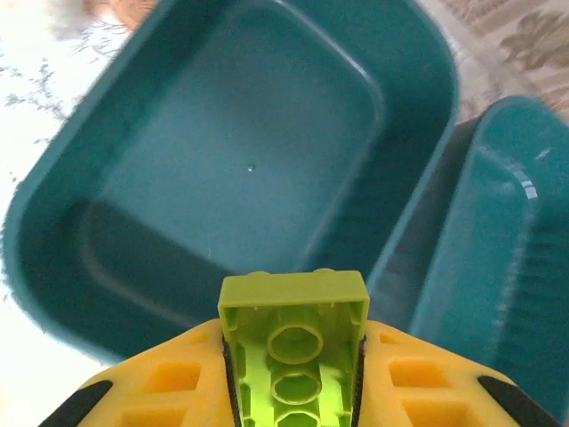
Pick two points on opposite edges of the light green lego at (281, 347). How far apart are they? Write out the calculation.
Physical size ≈ 2.8 cm
Opposite edges: (229, 347), (358, 347)
Size in the image = 358 - 229 = 129 px
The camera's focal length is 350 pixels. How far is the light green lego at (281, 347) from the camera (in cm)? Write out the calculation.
Depth = focal length × physical size / size in the image = 350 × 2.8 / 129 = 7.6 cm
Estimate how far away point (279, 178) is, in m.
0.235
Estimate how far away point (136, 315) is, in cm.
19.7
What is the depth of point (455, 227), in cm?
29.0
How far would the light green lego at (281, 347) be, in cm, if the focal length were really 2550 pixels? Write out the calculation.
Depth = focal length × physical size / size in the image = 2550 × 2.8 / 129 = 55.3 cm
